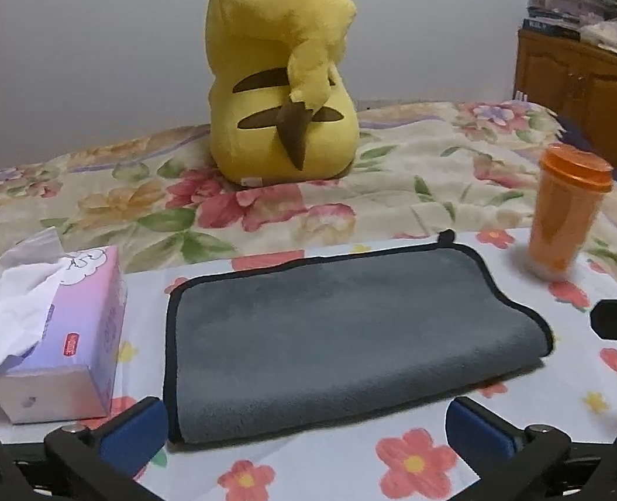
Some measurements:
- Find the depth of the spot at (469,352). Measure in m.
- 0.31 meters
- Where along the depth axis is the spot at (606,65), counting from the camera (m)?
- 1.24 meters
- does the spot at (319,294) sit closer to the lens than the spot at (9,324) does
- no
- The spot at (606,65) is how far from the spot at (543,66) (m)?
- 0.37 meters
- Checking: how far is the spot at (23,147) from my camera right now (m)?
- 1.43 meters
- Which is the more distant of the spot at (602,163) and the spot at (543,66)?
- the spot at (543,66)
